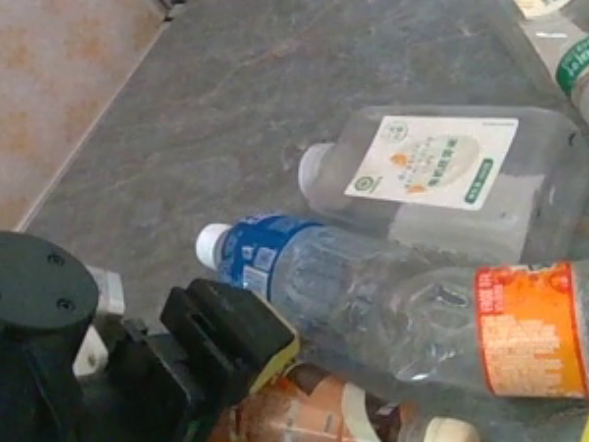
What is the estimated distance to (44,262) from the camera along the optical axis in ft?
0.936

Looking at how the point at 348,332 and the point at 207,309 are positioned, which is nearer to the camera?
the point at 207,309

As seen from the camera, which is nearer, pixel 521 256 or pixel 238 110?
pixel 521 256

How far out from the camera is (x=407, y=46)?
590 millimetres

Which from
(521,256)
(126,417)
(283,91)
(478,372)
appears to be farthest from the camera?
(283,91)

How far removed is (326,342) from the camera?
42.0 cm

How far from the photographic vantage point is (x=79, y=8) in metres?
0.838

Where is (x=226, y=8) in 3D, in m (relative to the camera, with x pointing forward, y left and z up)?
(0.776, 0.070, 0.219)

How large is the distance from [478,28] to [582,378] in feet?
0.962

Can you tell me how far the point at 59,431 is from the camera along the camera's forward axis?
0.305 m

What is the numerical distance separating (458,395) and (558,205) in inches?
4.26

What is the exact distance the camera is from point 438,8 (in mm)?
598

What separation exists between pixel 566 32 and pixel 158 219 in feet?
1.102

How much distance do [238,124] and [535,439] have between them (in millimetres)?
356

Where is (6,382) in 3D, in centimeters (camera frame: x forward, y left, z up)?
(26.3, 10.0, -5.6)

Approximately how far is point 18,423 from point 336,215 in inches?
9.21

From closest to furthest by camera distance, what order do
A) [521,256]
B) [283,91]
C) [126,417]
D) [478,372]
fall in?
[126,417], [478,372], [521,256], [283,91]

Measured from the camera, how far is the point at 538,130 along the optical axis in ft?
1.350

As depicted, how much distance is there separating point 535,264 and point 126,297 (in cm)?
31.2

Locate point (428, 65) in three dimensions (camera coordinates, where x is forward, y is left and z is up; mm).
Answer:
(565, -96, 113)

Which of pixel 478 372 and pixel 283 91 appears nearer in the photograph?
pixel 478 372

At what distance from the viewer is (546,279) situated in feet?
1.173

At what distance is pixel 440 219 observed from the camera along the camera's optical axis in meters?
0.410
